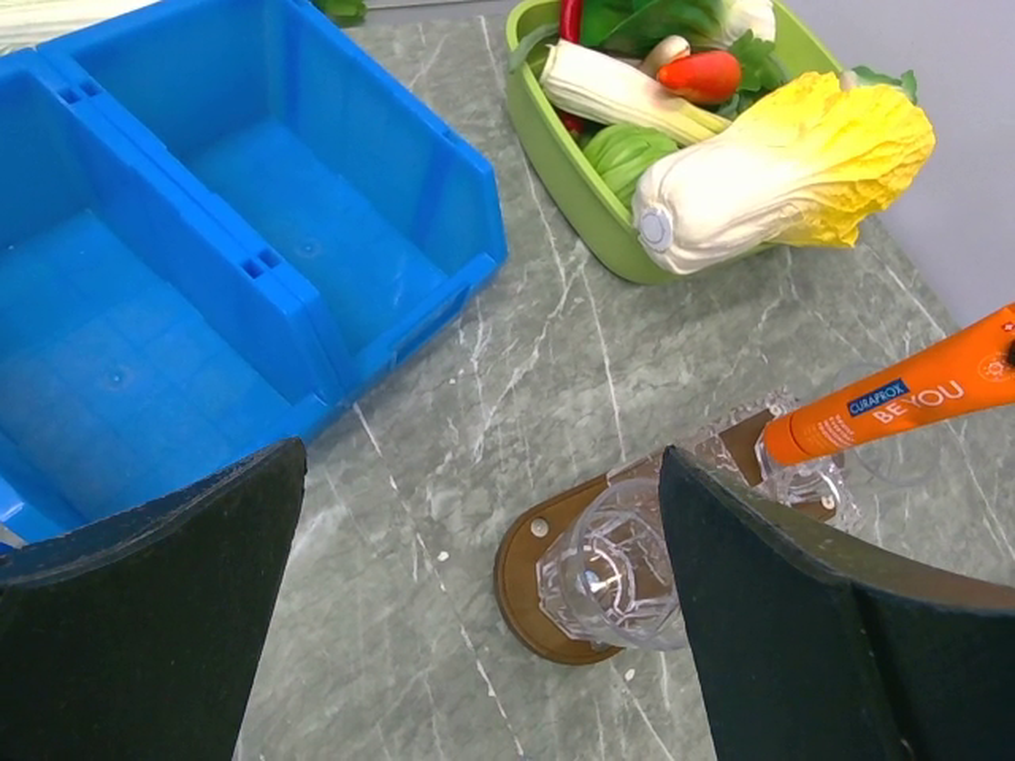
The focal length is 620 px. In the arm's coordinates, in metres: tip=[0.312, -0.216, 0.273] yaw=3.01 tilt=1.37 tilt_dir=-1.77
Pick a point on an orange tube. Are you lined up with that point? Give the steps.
Orange tube: pixel (960, 376)
Where the gripper would land if lowered vertically: (366, 601)
Offset right in the picture ≈ 0.223 m
Offset up in the picture ≈ 0.076 m
Picture right, in the arm's axes = (cos(yaw), sin(yaw)) = (cos(3.01), sin(3.01)) = (-0.991, 0.131)
Picture up, in the arm's axes = (-sin(yaw), cos(yaw)) = (-0.131, -0.991)
Move = offset right * picture right + offset up * picture up = 0.223 * (-0.991, 0.131) + 0.076 * (-0.131, -0.991) = (-0.231, -0.046) m
Goal = tip + move = (0.312, -0.216) + (-0.231, -0.046) = (0.081, -0.262) m
Length of the move = sqrt((-0.231)^2 + (-0.046)^2) = 0.236 m
Lined up (within 0.02 m)? 0.236 >= 0.02, so no
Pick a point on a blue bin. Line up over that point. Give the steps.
Blue bin: pixel (241, 221)
Where the gripper would land if lowered vertically: (366, 601)
Offset right in the picture ≈ -0.095 m
Offset up in the picture ≈ 0.166 m
Picture right, in the arm's axes = (cos(yaw), sin(yaw)) = (cos(3.01), sin(3.01)) = (-0.991, 0.131)
Picture up, in the arm's axes = (-sin(yaw), cos(yaw)) = (-0.131, -0.991)
Move = offset right * picture right + offset up * picture up = -0.095 * (-0.991, 0.131) + 0.166 * (-0.131, -0.991) = (0.072, -0.177) m
Goal = tip + move = (0.312, -0.216) + (0.072, -0.177) = (0.384, -0.393) m
Length of the move = sqrt(0.072^2 + (-0.177)^2) = 0.191 m
Lined up before the move (within 0.02 m)? 0.191 >= 0.02, so no
